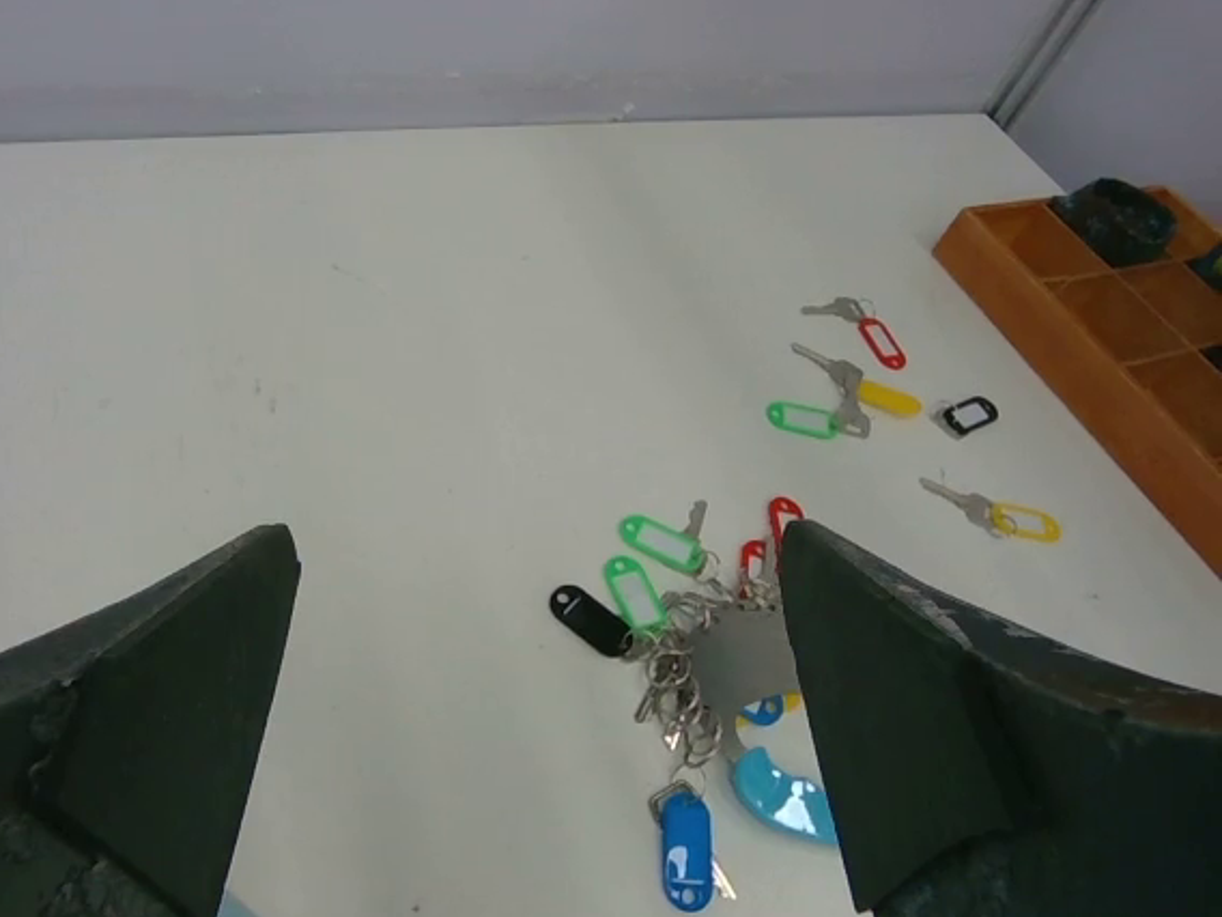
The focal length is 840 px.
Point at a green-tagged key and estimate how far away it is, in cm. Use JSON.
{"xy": [655, 539], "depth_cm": 46.9}
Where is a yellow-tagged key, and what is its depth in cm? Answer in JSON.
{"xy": [881, 397], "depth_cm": 56.9}
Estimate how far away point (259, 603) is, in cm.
12.8
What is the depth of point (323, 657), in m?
0.392
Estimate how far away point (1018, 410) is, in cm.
60.0
